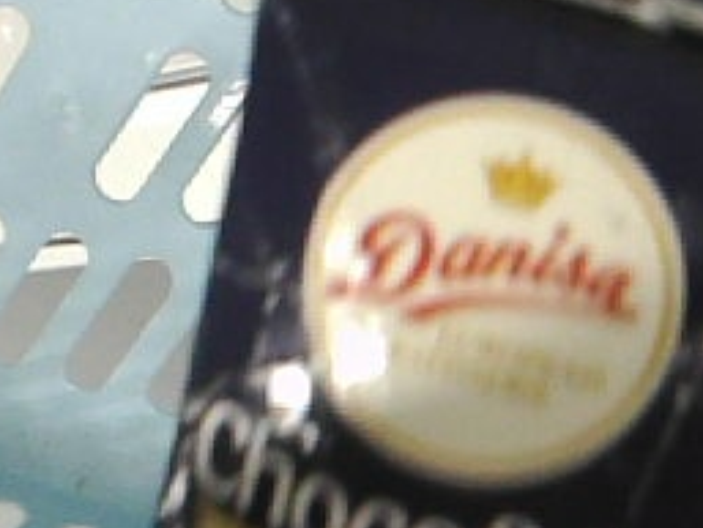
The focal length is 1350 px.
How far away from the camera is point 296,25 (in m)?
0.08

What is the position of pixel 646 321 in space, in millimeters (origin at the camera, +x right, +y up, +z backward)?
(18, -4, -86)

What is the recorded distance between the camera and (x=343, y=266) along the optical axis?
0.281 ft

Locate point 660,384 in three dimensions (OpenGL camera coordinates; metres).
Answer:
(0.020, -0.008, -0.087)

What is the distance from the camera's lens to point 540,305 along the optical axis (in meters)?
0.09

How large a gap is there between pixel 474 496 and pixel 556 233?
0.02m

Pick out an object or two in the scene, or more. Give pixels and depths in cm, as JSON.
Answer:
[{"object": "cookies", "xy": [488, 512], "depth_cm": 8.6}]

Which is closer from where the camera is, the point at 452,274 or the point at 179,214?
the point at 452,274

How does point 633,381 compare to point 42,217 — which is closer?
point 633,381

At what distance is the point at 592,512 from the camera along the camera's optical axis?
0.09 meters

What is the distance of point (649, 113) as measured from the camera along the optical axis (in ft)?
0.26

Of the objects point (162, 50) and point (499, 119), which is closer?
point (499, 119)

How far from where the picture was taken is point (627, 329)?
8.6cm

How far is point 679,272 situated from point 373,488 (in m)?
0.02

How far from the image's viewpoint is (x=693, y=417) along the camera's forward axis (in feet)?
0.29

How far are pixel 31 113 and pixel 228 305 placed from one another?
0.17 m

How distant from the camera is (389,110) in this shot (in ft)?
0.27
